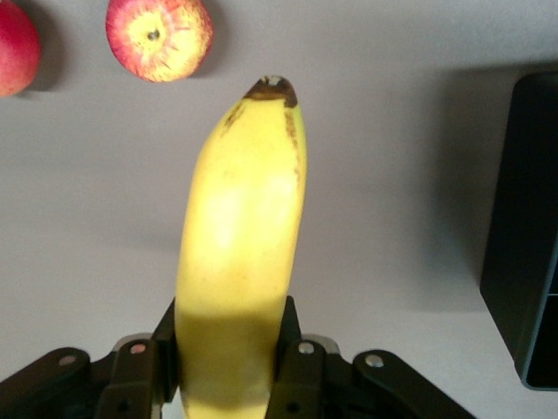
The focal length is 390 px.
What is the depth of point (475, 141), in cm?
33.5
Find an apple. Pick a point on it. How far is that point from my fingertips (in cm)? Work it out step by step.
Where the fingertips would meet: at (232, 330), depth ≈ 16.4 cm
Apple: at (158, 25), depth ≈ 26.2 cm
Ahead = object depth − fingertip depth = 26.2 − 16.4 = 9.8 cm
Right of the fingertips ≈ -5.6 cm
Down from the fingertips ≈ -17.0 cm
Total distance = √(ahead² + right² + down²) = √(9.8² + (-5.6)² + (-17.0)²) = 20.4 cm
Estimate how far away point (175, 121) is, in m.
0.353
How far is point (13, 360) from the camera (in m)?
0.509
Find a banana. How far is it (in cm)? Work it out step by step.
Pixel: (243, 218)
Opposite edges: (181, 238), (293, 257)
Apparent size = √((293 − 181)² + (257 − 238)²) = 114 px
Real size ≈ 3.5 cm
Distance from the camera = focal length × real size / apparent size = 390 × 3.5 / 114 = 12.0 cm
